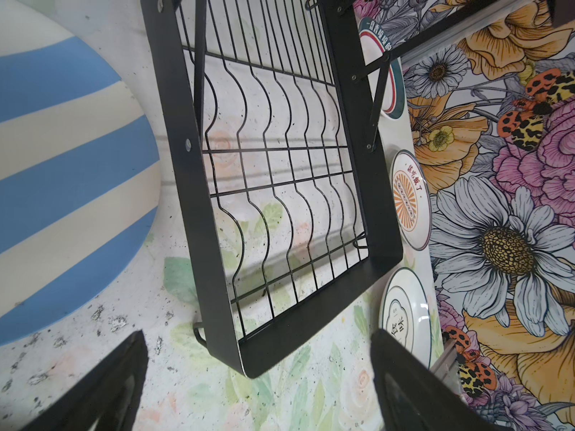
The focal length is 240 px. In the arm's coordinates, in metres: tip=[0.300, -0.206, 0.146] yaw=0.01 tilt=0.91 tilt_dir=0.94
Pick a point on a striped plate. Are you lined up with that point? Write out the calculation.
Striped plate: at (42, 154)
Spot straight below the gripper: (157, 304)
Gap right in the picture ~ -0.084 m
Gap up in the picture ~ 0.097 m
Picture right, in the arm's axes = (cos(yaw), sin(yaw)) = (cos(0.01), sin(0.01)) = (1.000, 0.010)
Picture up, in the arm's axes = (-sin(yaw), cos(yaw)) = (-0.010, 1.000)
Move = gap right * picture right + gap up * picture up = -0.084 * (1.000, 0.010) + 0.097 * (-0.010, 1.000) = (-0.085, 0.096) m
New position = tip + move = (0.300, -0.206) + (-0.085, 0.096) = (0.215, -0.110) m
Distance to move = sqrt((-0.085)**2 + 0.096**2) = 0.128 m
Lined up (within 0.02 m)? 0.128 >= 0.02, so no
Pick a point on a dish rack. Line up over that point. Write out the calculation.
Dish rack: at (282, 178)
Spot straight below the gripper: (157, 304)
Gap right in the picture ~ 0.131 m
Gap up in the picture ~ 0.126 m
Picture right, in the arm's axes = (cos(yaw), sin(yaw)) = (cos(0.01), sin(0.01)) = (1.000, 0.010)
Picture up, in the arm's axes = (-sin(yaw), cos(yaw)) = (-0.010, 1.000)
Move = gap right * picture right + gap up * picture up = 0.131 * (1.000, 0.010) + 0.126 * (-0.010, 1.000) = (0.130, 0.127) m
New position = tip + move = (0.300, -0.206) + (0.130, 0.127) = (0.430, -0.079) m
Distance to move = sqrt(0.130**2 + 0.127**2) = 0.182 m
Already lined up (within 0.02 m)? 0.182 >= 0.02, so no
